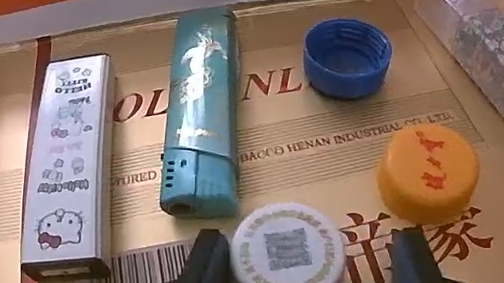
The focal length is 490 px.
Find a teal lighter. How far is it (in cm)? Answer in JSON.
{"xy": [201, 157], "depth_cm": 13.4}
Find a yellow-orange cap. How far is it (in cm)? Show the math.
Location: (428, 171)
Edges: (384, 156), (472, 193)
Apparent size = sqrt((472 - 384)^2 + (193 - 156)^2) = 95 px
Physical size: about 2.7 cm
Distance from the camera = focal length * physical size / apparent size = 490 * 2.7 / 95 = 13.9 cm
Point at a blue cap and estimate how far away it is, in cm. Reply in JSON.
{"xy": [348, 52], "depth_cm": 17.3}
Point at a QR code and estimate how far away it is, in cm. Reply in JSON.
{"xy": [286, 247], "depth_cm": 11.8}
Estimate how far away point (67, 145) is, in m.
0.135
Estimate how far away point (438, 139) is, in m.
0.142
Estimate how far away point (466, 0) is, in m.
0.180
